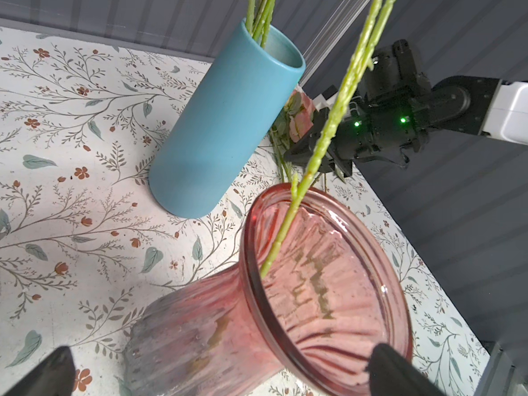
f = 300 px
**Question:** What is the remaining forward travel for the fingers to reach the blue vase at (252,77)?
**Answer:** 20.3 centimeters.

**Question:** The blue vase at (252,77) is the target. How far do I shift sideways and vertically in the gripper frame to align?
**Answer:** 2.7 centimeters to the right; 5.3 centimeters up.

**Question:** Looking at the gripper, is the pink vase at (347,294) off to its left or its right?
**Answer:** Right.

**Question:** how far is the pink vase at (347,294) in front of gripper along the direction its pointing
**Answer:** 6.7 centimeters.

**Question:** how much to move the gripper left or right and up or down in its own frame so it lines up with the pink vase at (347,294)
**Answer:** 7.3 centimeters to the right; 4.2 centimeters down.

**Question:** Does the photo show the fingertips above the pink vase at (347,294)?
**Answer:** No.

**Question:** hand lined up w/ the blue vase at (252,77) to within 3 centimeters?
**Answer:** No.

